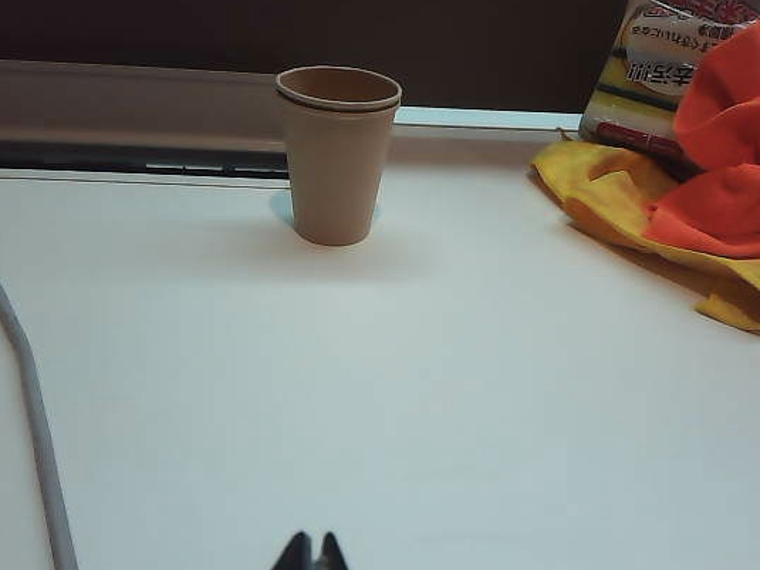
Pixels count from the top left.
[request] How far in front of the end effector tip, along its axis, is the paper cup?
(1) 48 mm (2) 314 mm (3) 168 mm (4) 90 mm
[reply] 2
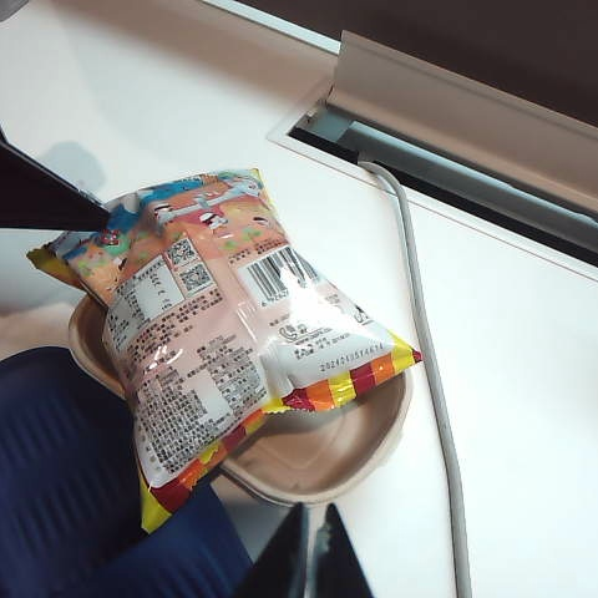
[request] How far in front of the end effector tip, along its axis, is the box at x=333, y=451?
(1) 171 mm (2) 90 mm
[reply] 1
